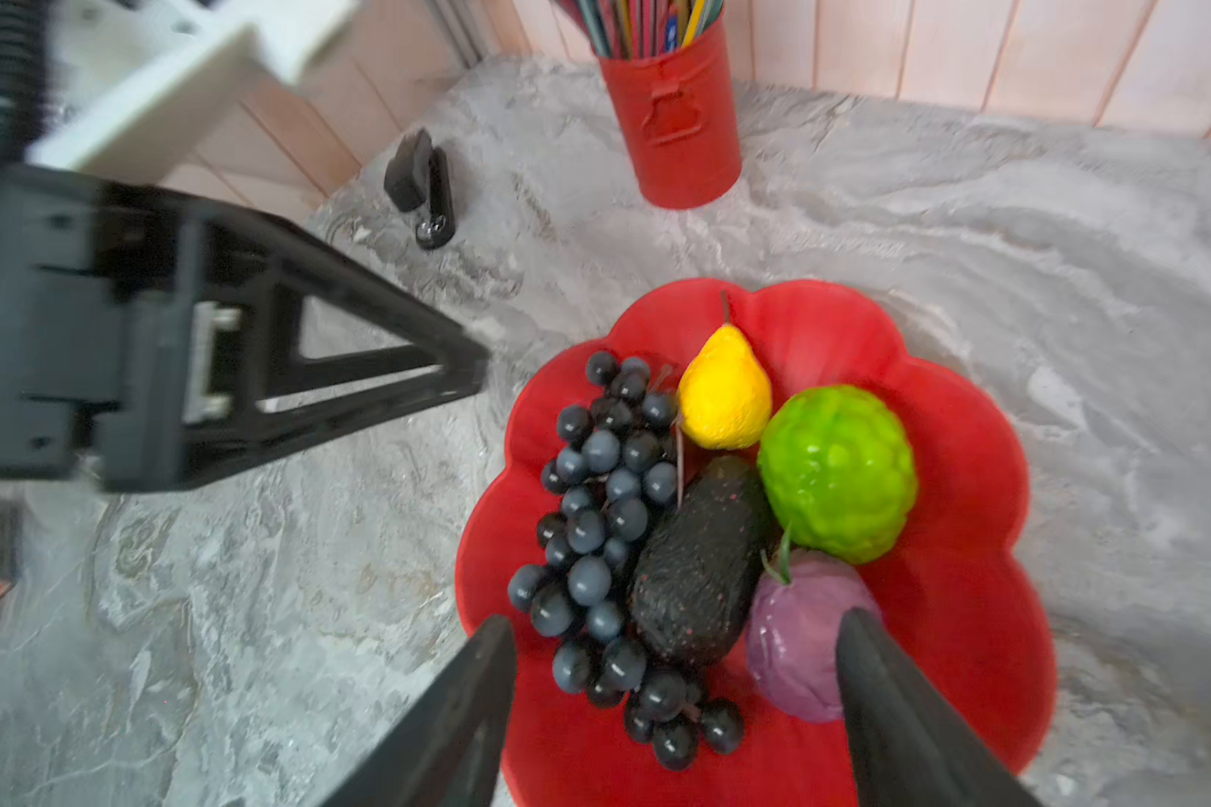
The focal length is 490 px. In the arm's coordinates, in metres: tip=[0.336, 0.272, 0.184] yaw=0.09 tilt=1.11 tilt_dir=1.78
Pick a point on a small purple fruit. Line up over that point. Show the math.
Small purple fruit: pixel (793, 651)
Going straight down, the gripper lands at: (752, 697)
Offset right in the image ≈ 0.021 m
Offset up in the image ≈ 0.010 m
Image right, in the arm's axes = (cos(yaw), sin(yaw)) = (cos(0.09), sin(0.09)) = (0.996, 0.090)
Image up, in the arm's axes = (-sin(yaw), cos(yaw)) = (-0.090, 0.996)
Move = offset right * image right + offset up * image up = 0.021 * (0.996, 0.090) + 0.010 * (-0.090, 0.996) = (0.020, 0.012) m
Goal = tip + move = (0.336, 0.272) + (0.020, 0.012) = (0.356, 0.284) m
Distance to move = sqrt(0.020^2 + 0.012^2) = 0.023 m
Lined up already (within 0.02 m)? 0.023 >= 0.02, so no
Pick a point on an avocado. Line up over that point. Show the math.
Avocado: pixel (701, 567)
Going straight down, the gripper lands at: (752, 697)
Offset right in the image ≈ -0.012 m
Offset up in the image ≈ 0.041 m
Image right, in the arm's axes = (cos(yaw), sin(yaw)) = (cos(0.09), sin(0.09)) = (0.996, 0.090)
Image up, in the arm's axes = (-sin(yaw), cos(yaw)) = (-0.090, 0.996)
Move = offset right * image right + offset up * image up = -0.012 * (0.996, 0.090) + 0.041 * (-0.090, 0.996) = (-0.016, 0.040) m
Goal = tip + move = (0.336, 0.272) + (-0.016, 0.040) = (0.320, 0.312) m
Distance to move = sqrt((-0.016)^2 + 0.040^2) = 0.043 m
Lined up already (within 0.02 m)? 0.043 >= 0.02, so no
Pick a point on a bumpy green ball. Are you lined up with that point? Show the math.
Bumpy green ball: pixel (838, 472)
Going straight down, the gripper lands at: (752, 697)
Offset right in the image ≈ 0.048 m
Offset up in the image ≈ 0.066 m
Image right, in the arm's axes = (cos(yaw), sin(yaw)) = (cos(0.09), sin(0.09)) = (0.996, 0.090)
Image up, in the arm's axes = (-sin(yaw), cos(yaw)) = (-0.090, 0.996)
Move = offset right * image right + offset up * image up = 0.048 * (0.996, 0.090) + 0.066 * (-0.090, 0.996) = (0.042, 0.070) m
Goal = tip + move = (0.336, 0.272) + (0.042, 0.070) = (0.378, 0.342) m
Distance to move = sqrt(0.042^2 + 0.070^2) = 0.082 m
Lined up (within 0.02 m)? 0.082 >= 0.02, so no
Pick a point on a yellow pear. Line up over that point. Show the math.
Yellow pear: pixel (725, 391)
Going straight down, the gripper lands at: (752, 697)
Offset right in the image ≈ 0.003 m
Offset up in the image ≈ 0.121 m
Image right, in the arm's axes = (cos(yaw), sin(yaw)) = (cos(0.09), sin(0.09)) = (0.996, 0.090)
Image up, in the arm's axes = (-sin(yaw), cos(yaw)) = (-0.090, 0.996)
Move = offset right * image right + offset up * image up = 0.003 * (0.996, 0.090) + 0.121 * (-0.090, 0.996) = (-0.008, 0.121) m
Goal = tip + move = (0.336, 0.272) + (-0.008, 0.121) = (0.328, 0.393) m
Distance to move = sqrt((-0.008)^2 + 0.121^2) = 0.121 m
Lined up already (within 0.02 m)? 0.121 >= 0.02, so no
